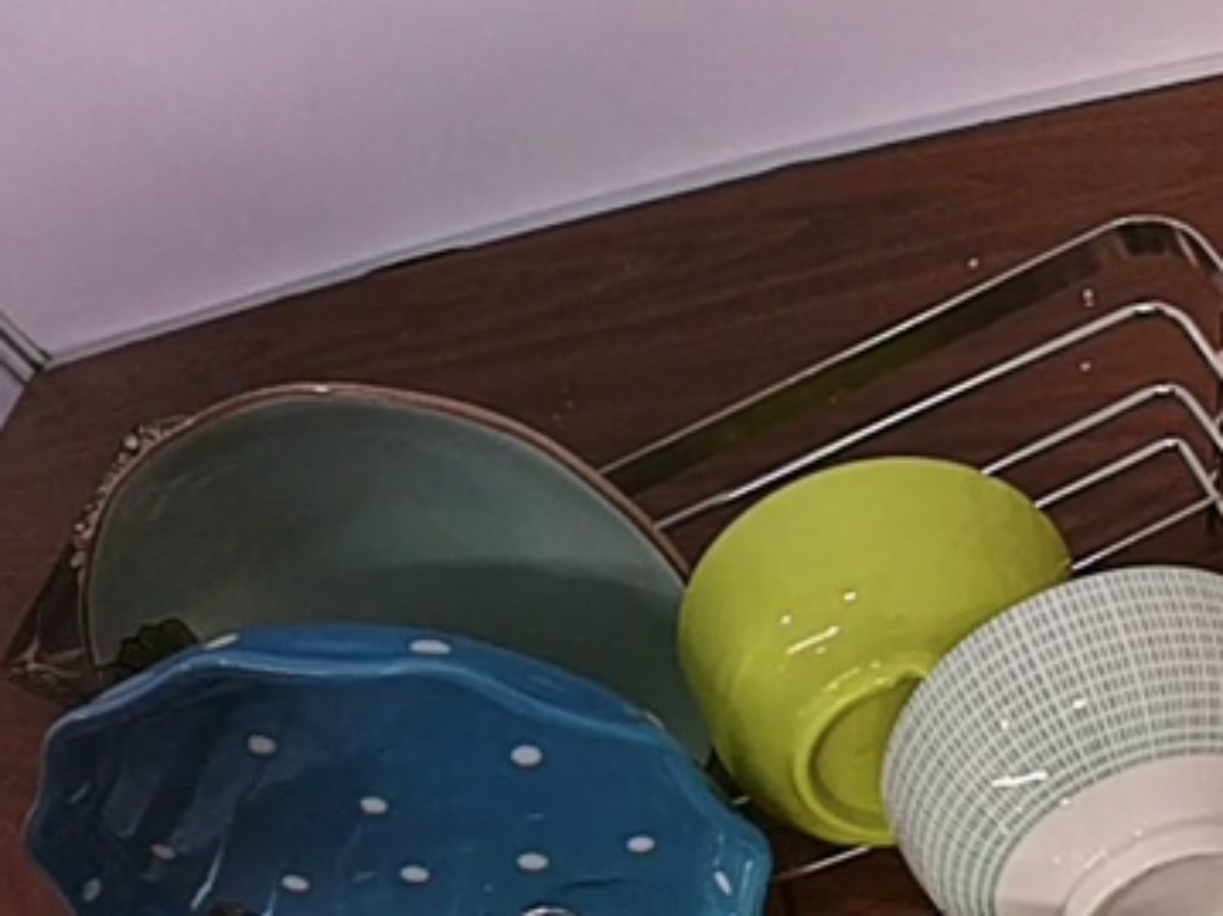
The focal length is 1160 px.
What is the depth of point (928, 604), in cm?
26.5
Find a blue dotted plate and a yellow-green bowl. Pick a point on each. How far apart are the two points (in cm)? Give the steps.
Blue dotted plate: pixel (447, 822), depth ≈ 26.7 cm
Yellow-green bowl: pixel (826, 601), depth ≈ 27.0 cm
Gap across the image ≈ 11.0 cm
Depth gap = 27.0 - 26.7 = 0.3 cm
Distance = √(gap across the image² + depth gap²) = √(11.0² + 0.3²) = 11.0 cm
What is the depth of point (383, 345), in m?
0.65
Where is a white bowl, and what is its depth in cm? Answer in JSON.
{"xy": [1105, 767], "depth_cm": 22.0}
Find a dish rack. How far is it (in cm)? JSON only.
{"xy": [1115, 376], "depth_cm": 41.9}
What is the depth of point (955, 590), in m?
0.27
